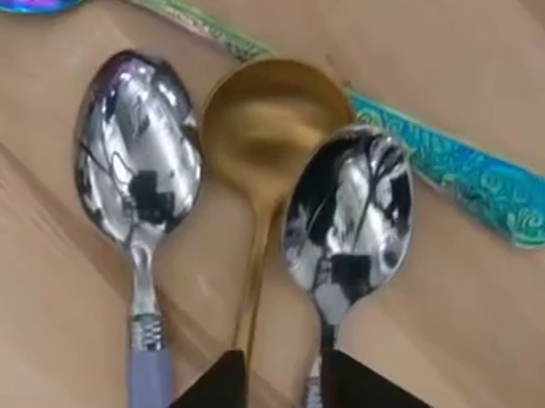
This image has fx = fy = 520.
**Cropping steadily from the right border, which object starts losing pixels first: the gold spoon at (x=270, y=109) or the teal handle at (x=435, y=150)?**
The teal handle

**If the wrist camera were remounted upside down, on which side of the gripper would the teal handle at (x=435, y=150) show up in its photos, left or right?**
Left

